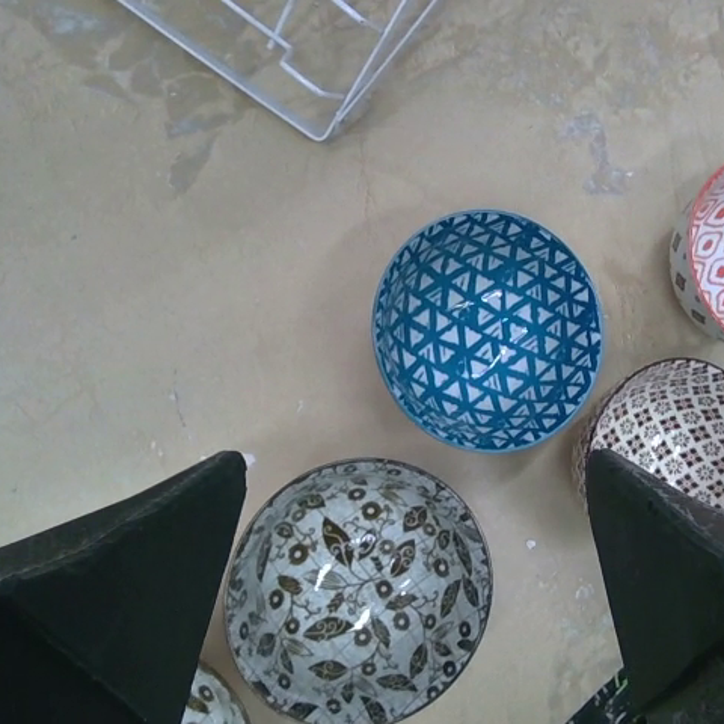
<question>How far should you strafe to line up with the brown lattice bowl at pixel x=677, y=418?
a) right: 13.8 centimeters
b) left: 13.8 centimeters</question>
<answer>a) right: 13.8 centimeters</answer>
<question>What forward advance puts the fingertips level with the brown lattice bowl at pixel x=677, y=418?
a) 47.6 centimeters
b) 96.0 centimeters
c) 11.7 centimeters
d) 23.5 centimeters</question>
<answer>c) 11.7 centimeters</answer>
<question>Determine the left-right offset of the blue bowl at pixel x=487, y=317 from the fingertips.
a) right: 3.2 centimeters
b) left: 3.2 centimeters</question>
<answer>a) right: 3.2 centimeters</answer>
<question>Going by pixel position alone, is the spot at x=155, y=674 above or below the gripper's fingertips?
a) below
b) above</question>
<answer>a) below</answer>
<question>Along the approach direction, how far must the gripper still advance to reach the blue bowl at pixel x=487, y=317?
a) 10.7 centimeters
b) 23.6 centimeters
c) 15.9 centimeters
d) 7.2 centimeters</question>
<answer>c) 15.9 centimeters</answer>
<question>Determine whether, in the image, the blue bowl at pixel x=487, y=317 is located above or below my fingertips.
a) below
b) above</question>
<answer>b) above</answer>
